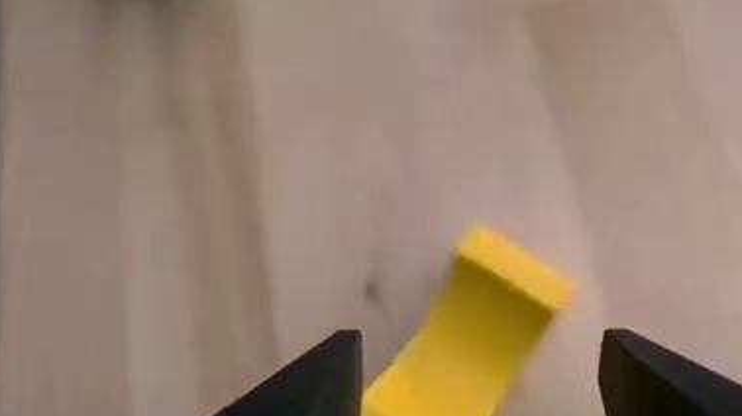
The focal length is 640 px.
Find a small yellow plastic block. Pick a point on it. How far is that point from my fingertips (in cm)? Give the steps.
Where the fingertips would meet: pixel (490, 362), depth ≈ 10.9 cm
Small yellow plastic block: pixel (432, 401), depth ≈ 15.7 cm
Ahead = object depth − fingertip depth = 15.7 − 10.9 = 4.8 cm
Right of the fingertips ≈ -1.0 cm
Down from the fingertips ≈ 1.8 cm
Straight-line distance = √(ahead² + right² + down²) = √(4.8² + (-1.0)² + 1.8²) = 5.2 cm
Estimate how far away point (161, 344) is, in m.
0.190
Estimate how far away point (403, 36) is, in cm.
21.0
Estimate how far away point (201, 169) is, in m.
0.205
